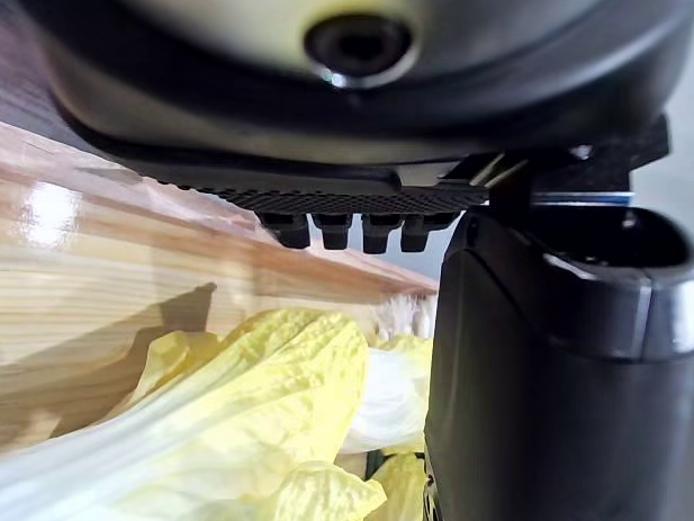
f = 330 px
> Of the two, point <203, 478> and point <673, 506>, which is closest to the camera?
point <673, 506>
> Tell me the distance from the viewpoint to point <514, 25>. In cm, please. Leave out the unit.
3.7
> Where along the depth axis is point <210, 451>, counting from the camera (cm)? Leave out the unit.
11.6
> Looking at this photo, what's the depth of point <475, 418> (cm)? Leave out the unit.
5.8
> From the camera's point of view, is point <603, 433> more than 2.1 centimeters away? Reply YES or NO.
YES
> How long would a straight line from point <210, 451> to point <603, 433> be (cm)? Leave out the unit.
11.9
